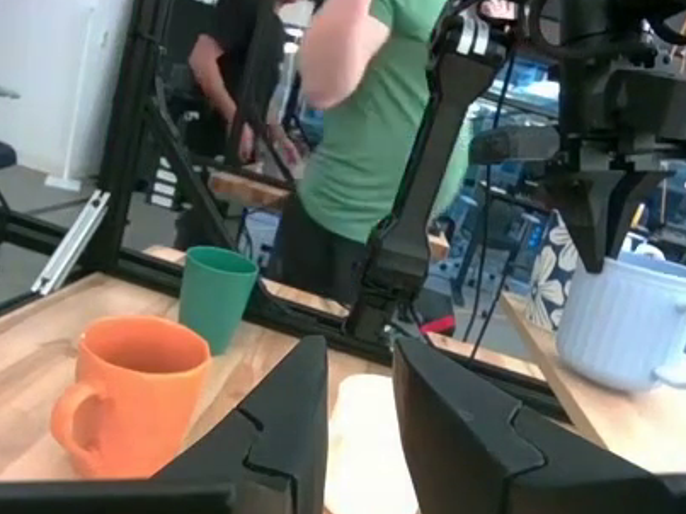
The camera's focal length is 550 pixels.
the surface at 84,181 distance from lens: 377 cm
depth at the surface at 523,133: 35 cm
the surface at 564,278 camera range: 50 cm
